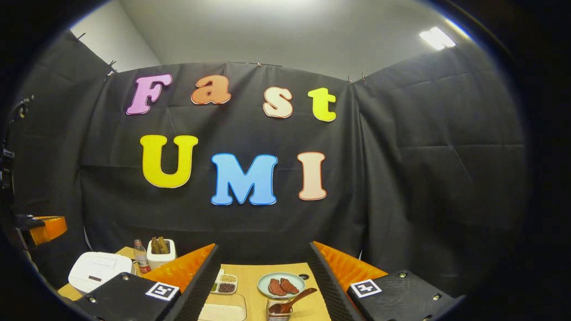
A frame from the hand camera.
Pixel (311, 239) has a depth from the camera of 910 mm.
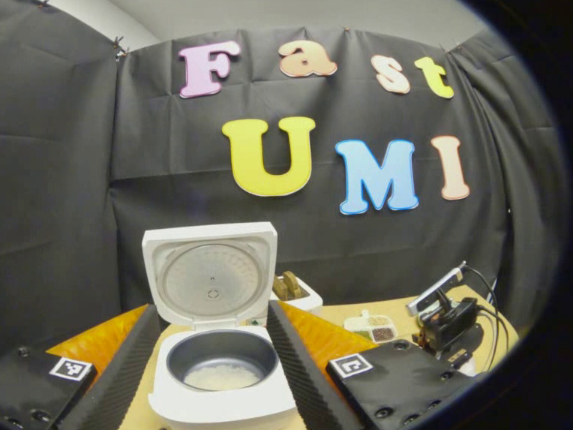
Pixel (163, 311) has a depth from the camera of 426 mm.
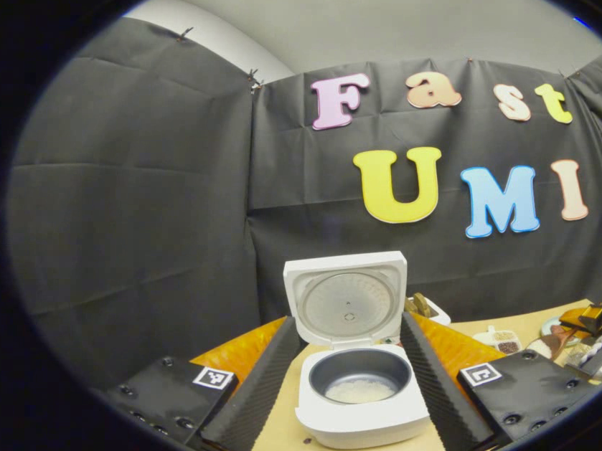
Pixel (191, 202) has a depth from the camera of 821 mm.
